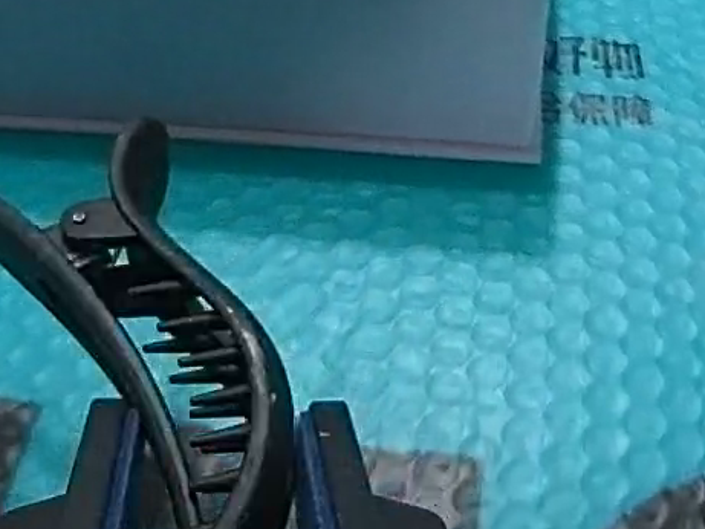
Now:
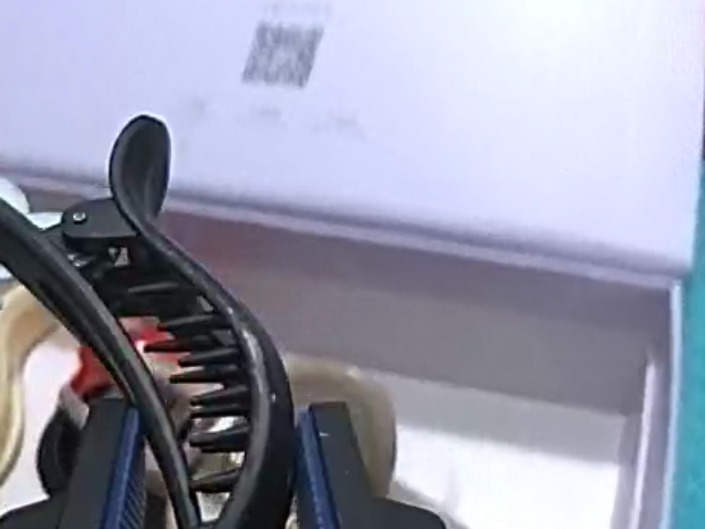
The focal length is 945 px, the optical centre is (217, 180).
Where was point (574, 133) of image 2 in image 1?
out of view
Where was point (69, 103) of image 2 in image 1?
out of view
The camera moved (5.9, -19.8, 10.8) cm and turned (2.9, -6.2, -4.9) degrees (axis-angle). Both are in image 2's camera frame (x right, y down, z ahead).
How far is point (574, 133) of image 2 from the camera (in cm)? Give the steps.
Same point in image 1: out of view, so can't triangulate
Estimated depth ≈ 21.6 cm
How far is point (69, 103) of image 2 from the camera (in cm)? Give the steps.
Same point in image 1: out of view, so can't triangulate
Estimated depth ≈ 26.5 cm
